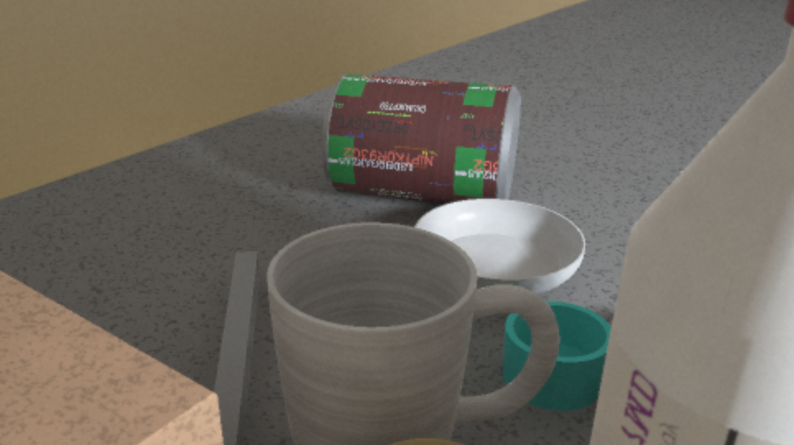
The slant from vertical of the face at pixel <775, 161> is 28°.
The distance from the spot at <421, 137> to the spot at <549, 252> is 9.7 centimeters.
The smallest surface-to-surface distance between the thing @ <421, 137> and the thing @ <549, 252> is 0.6 centimeters.
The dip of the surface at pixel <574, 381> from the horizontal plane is 88°.
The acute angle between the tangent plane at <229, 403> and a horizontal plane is 0°.
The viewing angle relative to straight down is 63°.
